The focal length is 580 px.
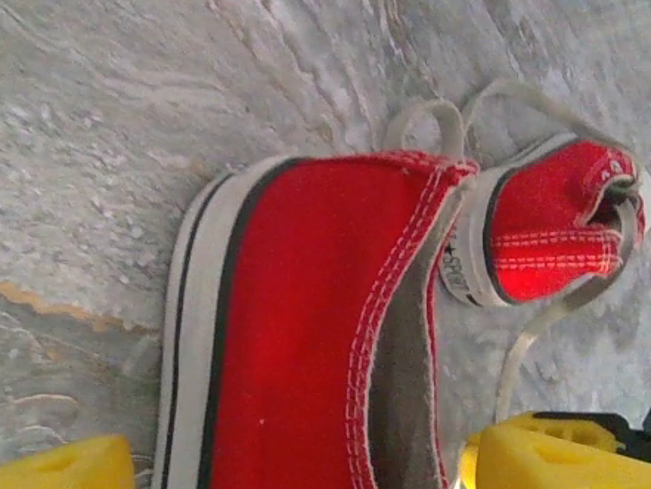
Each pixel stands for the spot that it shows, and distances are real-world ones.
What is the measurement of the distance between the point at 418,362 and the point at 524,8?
307 mm

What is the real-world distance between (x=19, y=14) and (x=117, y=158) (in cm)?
4.1

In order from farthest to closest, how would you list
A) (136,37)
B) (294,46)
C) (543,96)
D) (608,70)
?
(608,70), (543,96), (294,46), (136,37)

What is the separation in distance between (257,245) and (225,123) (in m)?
0.054

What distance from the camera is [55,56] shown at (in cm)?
14.1

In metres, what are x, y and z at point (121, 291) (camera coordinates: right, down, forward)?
(-0.055, 0.013, 0.152)

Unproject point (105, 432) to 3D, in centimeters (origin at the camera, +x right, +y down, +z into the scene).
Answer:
(-5.7, 4.9, 14.7)

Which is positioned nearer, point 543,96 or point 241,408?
point 241,408

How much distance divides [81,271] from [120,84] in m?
0.052

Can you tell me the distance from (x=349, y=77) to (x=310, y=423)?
14.4 cm

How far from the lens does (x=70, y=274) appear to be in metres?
0.141

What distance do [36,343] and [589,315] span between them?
16.18 inches

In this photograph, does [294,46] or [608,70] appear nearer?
[294,46]

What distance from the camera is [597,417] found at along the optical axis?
262mm

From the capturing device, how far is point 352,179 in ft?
0.482

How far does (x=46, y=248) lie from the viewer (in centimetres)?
13.7

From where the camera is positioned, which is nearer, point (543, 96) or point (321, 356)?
point (321, 356)

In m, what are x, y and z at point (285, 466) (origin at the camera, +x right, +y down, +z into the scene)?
(-0.010, 0.054, 0.140)

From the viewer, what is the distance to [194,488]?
0.143 meters

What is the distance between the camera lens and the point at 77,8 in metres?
0.146

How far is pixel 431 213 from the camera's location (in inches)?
5.54

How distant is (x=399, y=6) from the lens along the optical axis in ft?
0.864

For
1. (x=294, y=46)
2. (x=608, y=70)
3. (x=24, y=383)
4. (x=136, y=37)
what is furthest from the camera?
(x=608, y=70)
